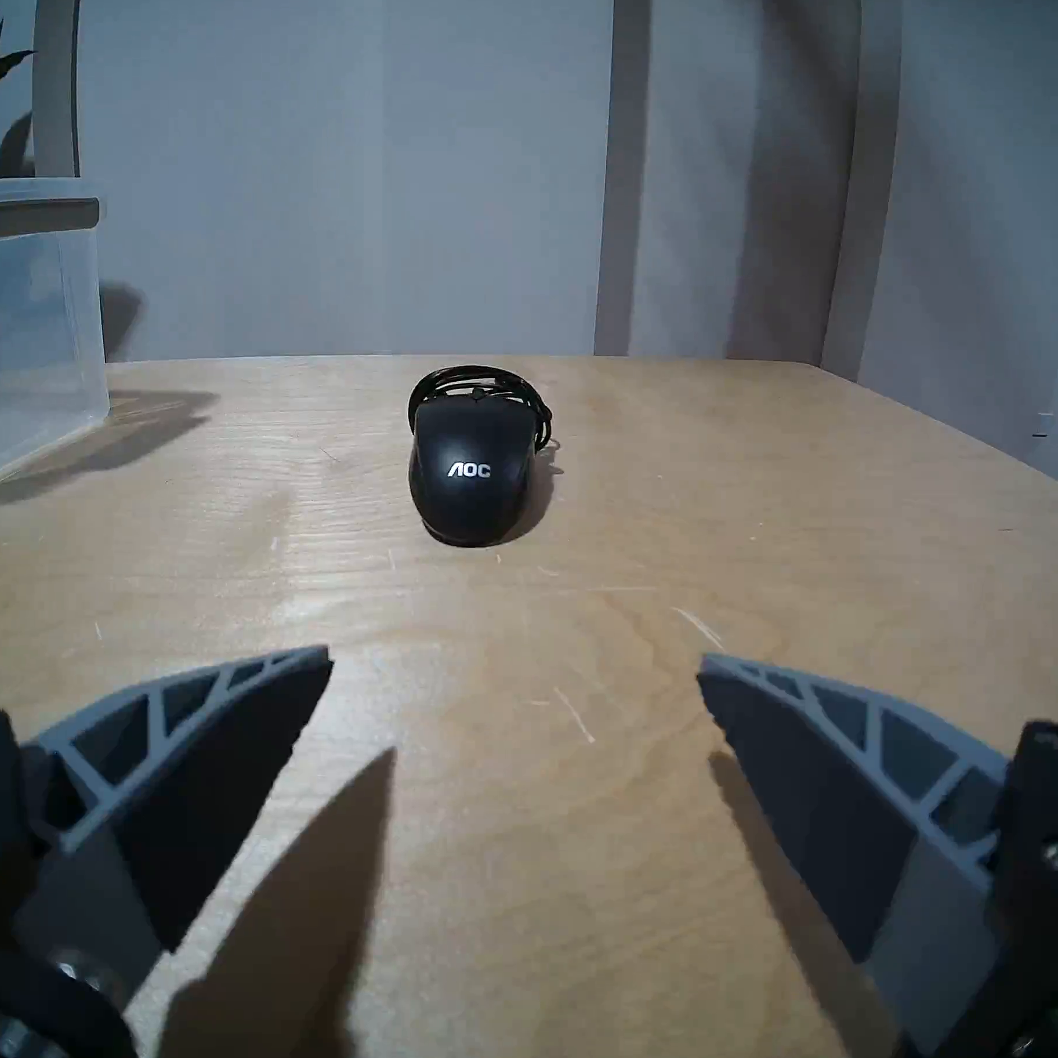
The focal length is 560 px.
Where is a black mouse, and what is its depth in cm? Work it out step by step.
Location: (477, 420)
Endpoints: (410, 455), (534, 455)
Size in pixels = 534 - 410 = 124 px
Physical size ≈ 5.3 cm
Depth = focal length × physical size / size in pixels = 560 × 5.3 / 124 = 23.9 cm
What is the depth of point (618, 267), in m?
1.513
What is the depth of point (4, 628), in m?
0.168
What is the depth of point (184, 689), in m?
0.083
